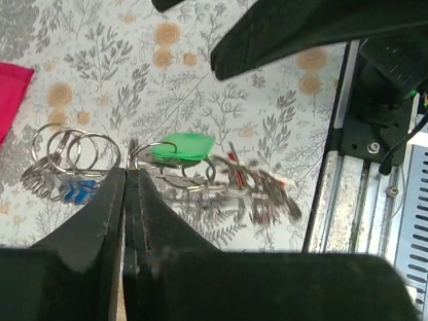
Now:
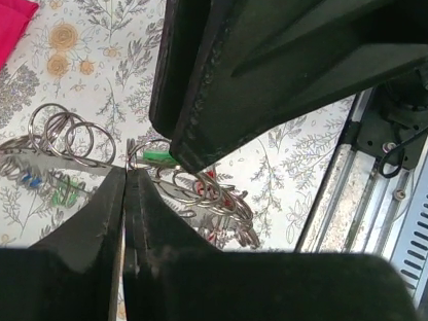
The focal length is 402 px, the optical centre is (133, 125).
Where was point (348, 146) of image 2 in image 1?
[335, 152]
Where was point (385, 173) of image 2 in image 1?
[375, 172]
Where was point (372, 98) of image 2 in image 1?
[350, 103]
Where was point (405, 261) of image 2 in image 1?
[411, 256]
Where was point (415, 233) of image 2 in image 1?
[415, 226]
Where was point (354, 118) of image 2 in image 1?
[336, 126]
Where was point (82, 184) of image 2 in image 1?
hidden
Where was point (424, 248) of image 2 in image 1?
[427, 240]
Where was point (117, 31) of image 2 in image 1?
[106, 81]
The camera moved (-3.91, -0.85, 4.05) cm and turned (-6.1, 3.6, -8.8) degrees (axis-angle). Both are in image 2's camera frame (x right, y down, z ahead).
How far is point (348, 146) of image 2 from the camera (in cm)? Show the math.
Same point in image 1: (335, 152)
Lens distortion: small
Corrected for the turn = (335, 152) rotated by (6.1, -3.6, 8.8) degrees = (300, 137)
Disparity in x = 300 - 348 = -48 px
Pixels from centre = 300 - 133 = 167 px
Depth = (focal length · move right - pixels from centre · move ahead) / disparity = (402 · (-3.91) - 167 · 4.05) / (-48) = (-1571.82 - 676.35) / (-48) = -2248.17 / (-48) = 46.8 cm
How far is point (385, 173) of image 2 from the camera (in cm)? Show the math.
Same point in image 1: (375, 172)
Lens distortion: small
Corrected for the turn = (375, 172) rotated by (6.1, -3.6, 8.8) degrees = (333, 161)
Disparity in x = 333 - 385 = -52 px
Pixels from centre = 333 - 133 = 200 px
Depth = (focal length · move right - pixels from centre · move ahead) / disparity = (402 · (-3.91) - 200 · 4.05) / (-52) = (-1571.82 - 810) / (-52) = -2381.82 / (-52) = 45.8 cm
